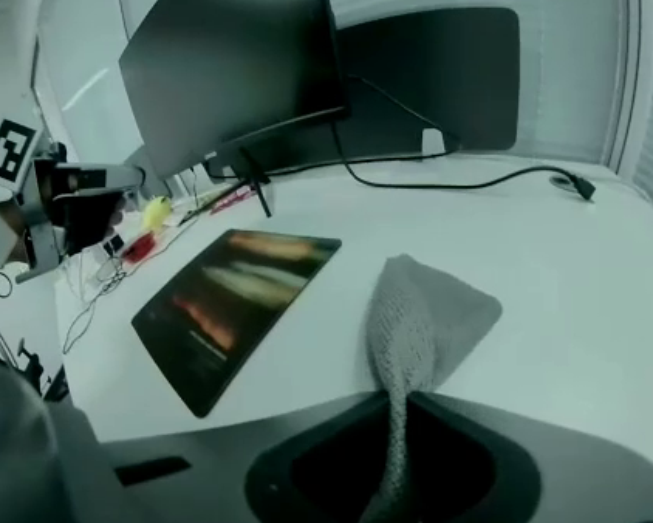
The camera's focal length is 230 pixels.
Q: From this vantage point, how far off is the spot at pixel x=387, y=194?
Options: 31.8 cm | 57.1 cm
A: 31.8 cm
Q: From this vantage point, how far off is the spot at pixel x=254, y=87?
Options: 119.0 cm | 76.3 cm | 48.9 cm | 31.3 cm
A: 31.3 cm
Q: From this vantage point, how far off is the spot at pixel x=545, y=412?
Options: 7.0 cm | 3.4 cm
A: 7.0 cm
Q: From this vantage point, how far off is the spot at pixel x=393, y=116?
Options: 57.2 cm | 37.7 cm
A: 37.7 cm
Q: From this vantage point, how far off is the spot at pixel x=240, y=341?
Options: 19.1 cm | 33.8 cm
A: 19.1 cm
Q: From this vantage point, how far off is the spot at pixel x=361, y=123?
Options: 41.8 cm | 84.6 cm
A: 41.8 cm
